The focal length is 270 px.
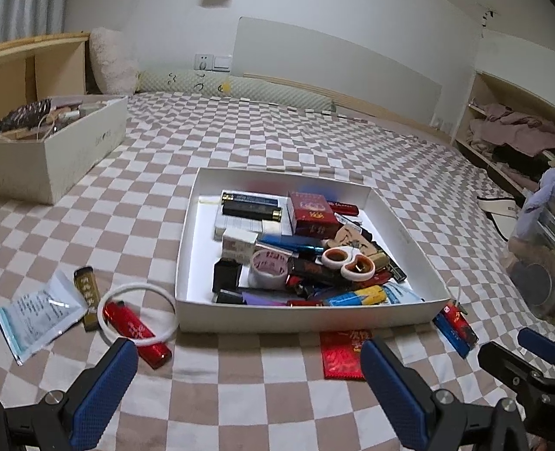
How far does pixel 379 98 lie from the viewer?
1.261m

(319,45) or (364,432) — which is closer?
(364,432)

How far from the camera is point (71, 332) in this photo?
176mm

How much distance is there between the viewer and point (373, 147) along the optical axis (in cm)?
88.4

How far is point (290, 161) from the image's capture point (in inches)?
23.60

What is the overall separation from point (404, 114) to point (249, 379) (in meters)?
1.571

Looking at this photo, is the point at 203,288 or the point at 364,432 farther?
the point at 203,288

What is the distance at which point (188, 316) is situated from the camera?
0.209 meters

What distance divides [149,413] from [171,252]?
0.194 meters

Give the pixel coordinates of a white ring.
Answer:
(138, 311)

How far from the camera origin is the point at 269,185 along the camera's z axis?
0.444 metres

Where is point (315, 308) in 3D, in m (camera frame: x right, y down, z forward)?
(0.034, 0.070, 0.221)

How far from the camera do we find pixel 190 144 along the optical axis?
0.589 m

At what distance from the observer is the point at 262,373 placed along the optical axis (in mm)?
206

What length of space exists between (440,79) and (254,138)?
132.3 centimetres

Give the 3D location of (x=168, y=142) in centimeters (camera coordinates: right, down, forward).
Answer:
(-24.7, -20.1, 57.1)

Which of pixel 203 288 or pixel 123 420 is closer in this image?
pixel 123 420

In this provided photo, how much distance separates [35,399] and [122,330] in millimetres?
109
